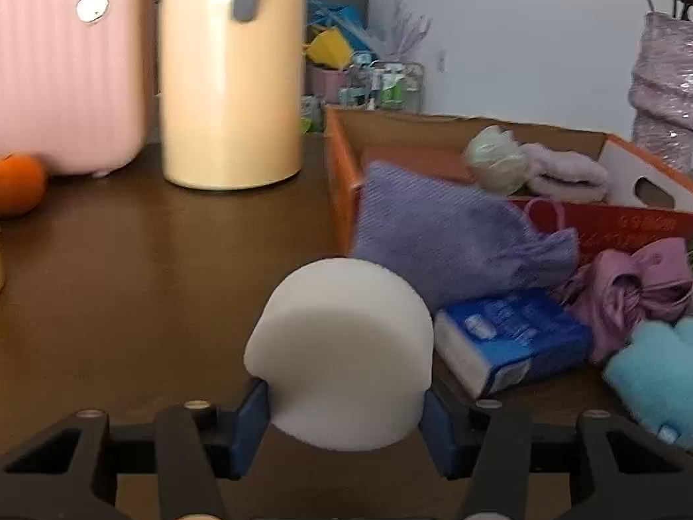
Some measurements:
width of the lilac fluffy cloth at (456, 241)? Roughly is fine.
6 cm
